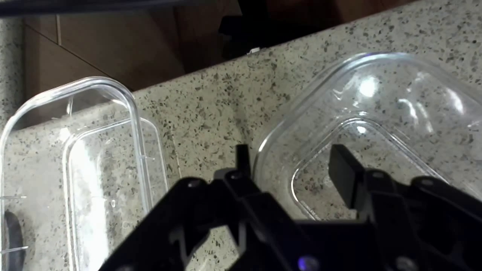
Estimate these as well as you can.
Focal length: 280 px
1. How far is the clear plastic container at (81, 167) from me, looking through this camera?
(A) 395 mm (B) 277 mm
B
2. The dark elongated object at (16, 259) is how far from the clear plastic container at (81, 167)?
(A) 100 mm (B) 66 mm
A
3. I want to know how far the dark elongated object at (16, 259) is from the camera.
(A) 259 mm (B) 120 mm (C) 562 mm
A
